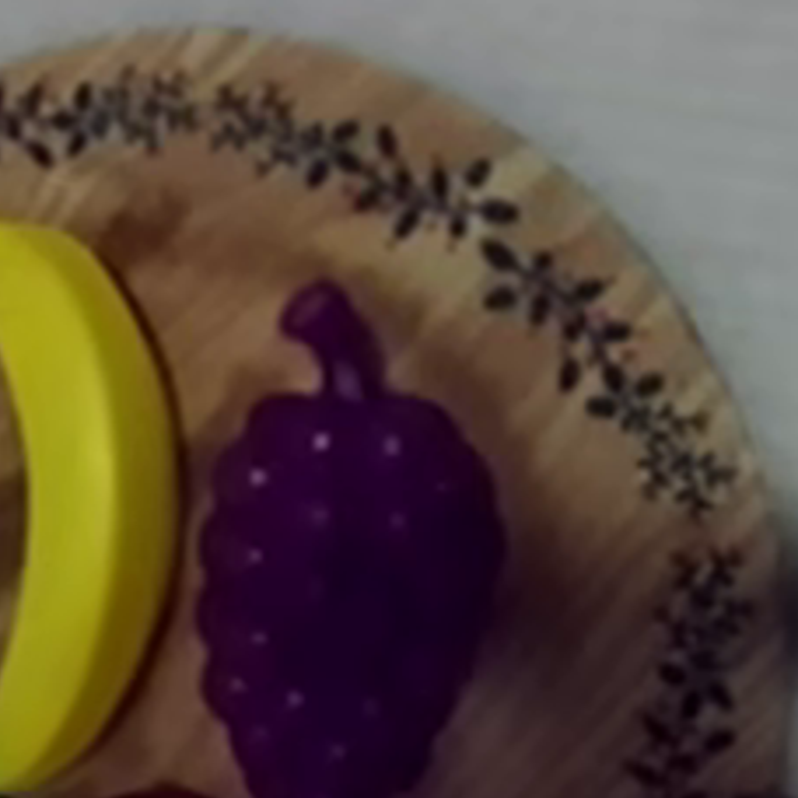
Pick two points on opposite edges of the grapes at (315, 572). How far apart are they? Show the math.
True size ~ 6.8 cm
Endpoints: (204, 522), (481, 648)
Size in pixels = sqrt((481 - 204)**2 + (648 - 522)**2) = 304 px
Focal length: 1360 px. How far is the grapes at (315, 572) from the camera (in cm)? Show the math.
Depth = focal length * true size / size in pixels = 1360 * 6.8 / 304 = 30.4 cm
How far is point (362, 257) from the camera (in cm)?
32.5
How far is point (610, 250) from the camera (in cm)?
30.8
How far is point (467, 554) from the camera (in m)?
0.297
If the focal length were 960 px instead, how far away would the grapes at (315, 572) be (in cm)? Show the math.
Depth = focal length * true size / size in pixels = 960 * 6.8 / 304 = 21.5 cm
